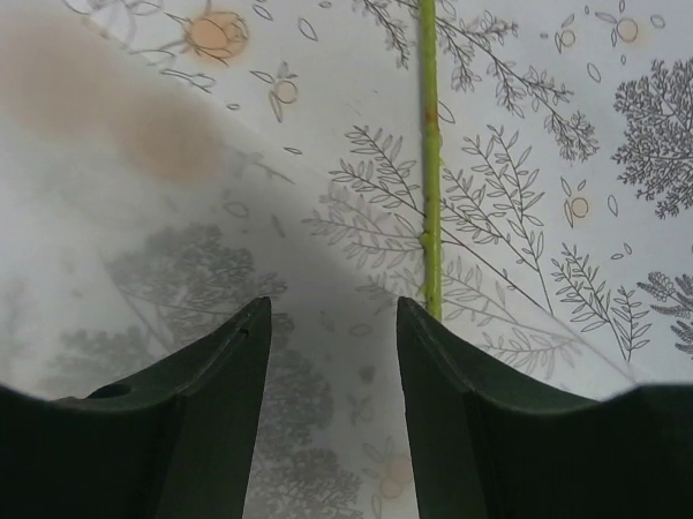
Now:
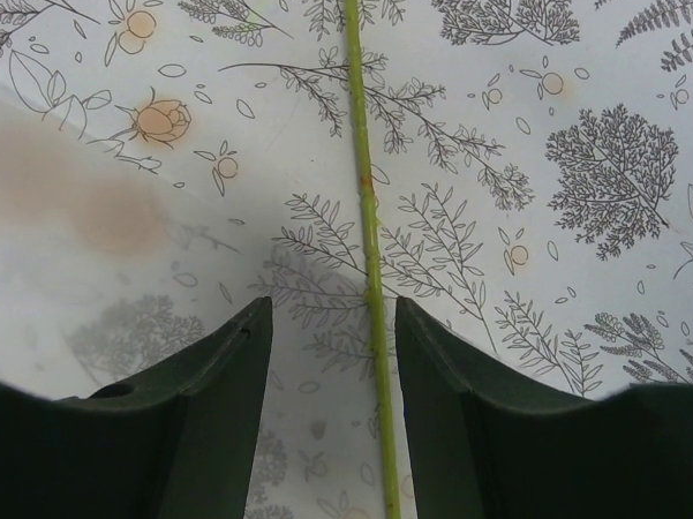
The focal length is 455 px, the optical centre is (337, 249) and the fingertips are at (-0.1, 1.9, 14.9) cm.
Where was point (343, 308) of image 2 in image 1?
[400, 250]
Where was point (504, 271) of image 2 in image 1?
[563, 223]
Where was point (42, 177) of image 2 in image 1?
[82, 86]
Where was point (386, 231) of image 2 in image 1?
[448, 172]
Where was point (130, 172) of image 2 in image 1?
[181, 89]
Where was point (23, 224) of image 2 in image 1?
[61, 137]
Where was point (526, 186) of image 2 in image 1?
[591, 136]
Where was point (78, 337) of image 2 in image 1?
[120, 264]
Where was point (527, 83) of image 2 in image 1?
[601, 27]
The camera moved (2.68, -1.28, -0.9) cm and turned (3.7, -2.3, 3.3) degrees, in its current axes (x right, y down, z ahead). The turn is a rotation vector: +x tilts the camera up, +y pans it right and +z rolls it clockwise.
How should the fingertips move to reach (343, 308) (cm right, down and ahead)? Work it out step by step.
In image 1: (400, 250)
Lens distortion: small
Without the rotation = (400, 250) rotated by (-3.7, 2.3, -3.3) degrees = (420, 275)
Parallax in x = 420 - 343 = 77 px
Pixels from centre = 420 - 337 = 83 px
Depth = (focal length · move right - pixels from centre · move ahead) / parallax = (455 · 2.68 - 83 · (-0.9)) / 77 = (1219.4 - (-74.7)) / 77 = 1294.1 / 77 = 16.8 cm
Right of the camera = (x - centre x) · depth / focal length = (343 - 337) · 16.8 / 455 = 0.2 cm
Down from the camera = (y - centre y) · depth / focal length = (308 - 249) · 16.8 / 455 = 2.2 cm
From the fingertips = (right, down, depth) - fingertips = (0.2, 2.2, 16.8) - (-0.1, 1.9, 14.9) = (0.3, 0.3, 1.9) cm
Between the fingers? maybe
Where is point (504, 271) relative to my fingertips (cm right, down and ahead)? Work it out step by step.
In image 1: (563, 223)
Lens distortion: small
Without the rotation = (563, 223) rotated by (-3.7, 2.3, -3.3) degrees = (585, 238)
Parallax in x = 585 - 504 = 81 px
Pixels from centre = 585 - 337 = 248 px
Depth = (focal length · move right - pixels from centre · move ahead) / parallax = (455 · 2.68 - 248 · (-0.9)) / 81 = (1219.4 - (-223.2)) / 81 = 1442.6 / 81 = 17.8 cm
Right of the camera = (x - centre x) · depth / focal length = (504 - 337) · 17.8 / 455 = 6.5 cm
Down from the camera = (y - centre y) · depth / focal length = (271 - 249) · 17.8 / 455 = 0.9 cm
From the fingertips = (right, down, depth) - fingertips = (6.5, 0.9, 17.8) - (-0.1, 1.9, 14.9) = (6.6, -1.0, 2.9) cm
Between the fingers? no
